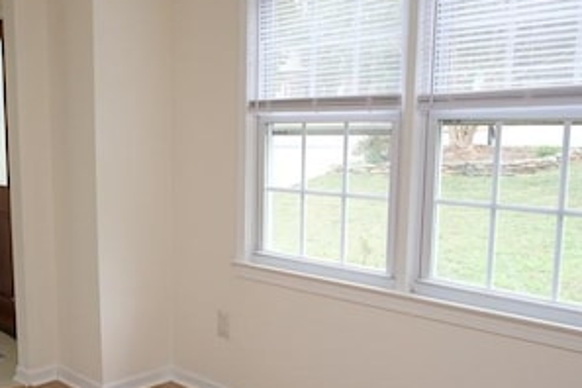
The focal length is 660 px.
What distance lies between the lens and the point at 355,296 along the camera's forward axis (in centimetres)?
268

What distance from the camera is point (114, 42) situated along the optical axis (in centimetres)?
311

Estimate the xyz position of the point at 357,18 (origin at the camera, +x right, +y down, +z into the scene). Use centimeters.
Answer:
(25, -68, 268)

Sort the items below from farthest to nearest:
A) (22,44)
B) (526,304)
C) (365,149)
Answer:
(22,44)
(365,149)
(526,304)

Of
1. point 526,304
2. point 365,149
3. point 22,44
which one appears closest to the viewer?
point 526,304

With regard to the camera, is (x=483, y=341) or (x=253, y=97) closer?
(x=483, y=341)

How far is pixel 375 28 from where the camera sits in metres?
2.62

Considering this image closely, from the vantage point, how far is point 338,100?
2.73 meters

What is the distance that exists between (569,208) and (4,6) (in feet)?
8.86

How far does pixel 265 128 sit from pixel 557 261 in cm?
137

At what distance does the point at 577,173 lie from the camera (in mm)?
2162

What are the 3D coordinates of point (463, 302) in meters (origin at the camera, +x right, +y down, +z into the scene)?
(0.60, 0.39, 2.42)

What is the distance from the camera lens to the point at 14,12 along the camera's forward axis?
3.18 metres

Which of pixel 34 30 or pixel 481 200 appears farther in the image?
pixel 34 30

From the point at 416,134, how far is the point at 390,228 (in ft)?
1.23

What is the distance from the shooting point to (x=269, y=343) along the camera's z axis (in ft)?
9.93

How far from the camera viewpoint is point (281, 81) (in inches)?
116

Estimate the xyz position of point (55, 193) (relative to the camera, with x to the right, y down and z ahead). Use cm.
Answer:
(-123, -1, 335)

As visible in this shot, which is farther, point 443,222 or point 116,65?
point 116,65

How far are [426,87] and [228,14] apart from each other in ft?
3.55

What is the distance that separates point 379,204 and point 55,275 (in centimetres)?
179

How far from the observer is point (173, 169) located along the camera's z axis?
3405mm

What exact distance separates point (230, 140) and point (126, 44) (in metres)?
0.69
